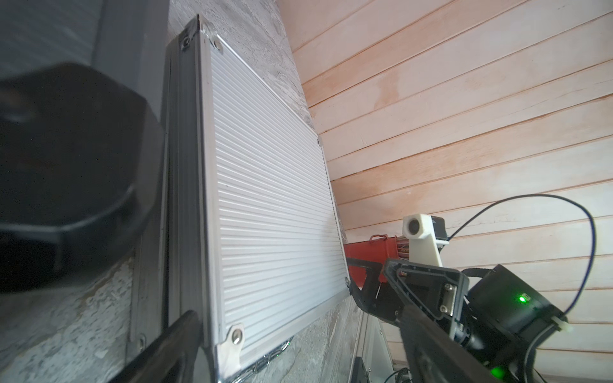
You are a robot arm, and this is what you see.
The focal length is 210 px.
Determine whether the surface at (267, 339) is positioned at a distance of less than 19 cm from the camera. yep
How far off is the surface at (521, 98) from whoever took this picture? 39.8 cm
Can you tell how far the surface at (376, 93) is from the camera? 48.0 cm
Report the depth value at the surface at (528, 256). 45.6 cm
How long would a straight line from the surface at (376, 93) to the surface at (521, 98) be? 25.7 cm
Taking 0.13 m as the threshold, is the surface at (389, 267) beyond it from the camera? yep
